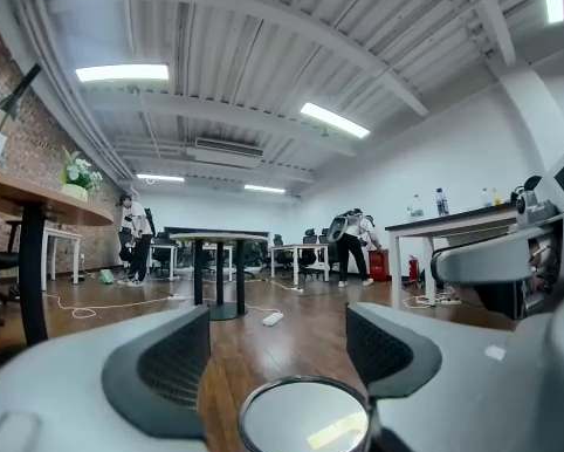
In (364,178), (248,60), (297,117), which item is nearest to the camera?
(248,60)

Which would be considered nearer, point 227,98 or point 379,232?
point 227,98

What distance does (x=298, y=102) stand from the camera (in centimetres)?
259.8

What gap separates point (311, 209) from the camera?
17.823 feet

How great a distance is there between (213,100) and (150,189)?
3.453 m

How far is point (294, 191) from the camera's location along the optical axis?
5.930m

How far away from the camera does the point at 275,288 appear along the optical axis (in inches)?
114.47

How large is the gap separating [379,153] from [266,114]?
7.755ft

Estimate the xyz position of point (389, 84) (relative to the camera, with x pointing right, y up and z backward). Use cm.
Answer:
(143.7, 187.8, -175.3)

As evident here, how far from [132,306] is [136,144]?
322.7 centimetres

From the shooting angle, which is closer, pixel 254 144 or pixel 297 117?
pixel 297 117

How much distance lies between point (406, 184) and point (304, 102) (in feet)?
7.351

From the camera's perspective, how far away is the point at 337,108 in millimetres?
2684

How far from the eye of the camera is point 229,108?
8.245 ft

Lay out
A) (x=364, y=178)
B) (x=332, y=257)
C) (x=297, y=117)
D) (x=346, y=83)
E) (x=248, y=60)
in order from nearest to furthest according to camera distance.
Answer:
1. (x=248, y=60)
2. (x=346, y=83)
3. (x=297, y=117)
4. (x=364, y=178)
5. (x=332, y=257)

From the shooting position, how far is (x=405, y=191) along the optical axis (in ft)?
9.049

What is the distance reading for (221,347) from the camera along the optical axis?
94.4 cm

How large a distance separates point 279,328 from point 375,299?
51.78 inches

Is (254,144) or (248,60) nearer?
(248,60)

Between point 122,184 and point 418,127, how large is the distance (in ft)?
22.976

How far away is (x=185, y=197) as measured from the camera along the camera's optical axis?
16.197 ft

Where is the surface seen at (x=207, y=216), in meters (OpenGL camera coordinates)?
(-2.275, 0.299, -5.161)

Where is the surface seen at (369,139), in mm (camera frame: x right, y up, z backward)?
(1899, 1865, -3376)
